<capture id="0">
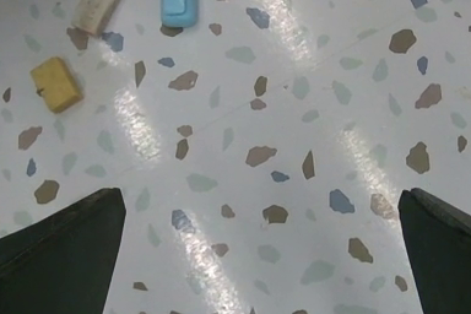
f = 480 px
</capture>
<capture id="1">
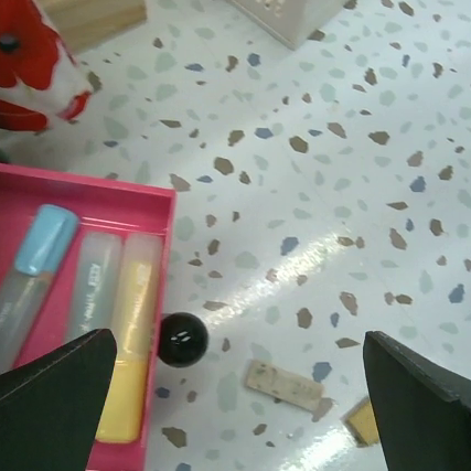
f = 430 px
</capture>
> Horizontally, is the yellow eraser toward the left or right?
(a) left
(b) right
(b) right
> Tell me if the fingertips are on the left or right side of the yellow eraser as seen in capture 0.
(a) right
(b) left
(a) right
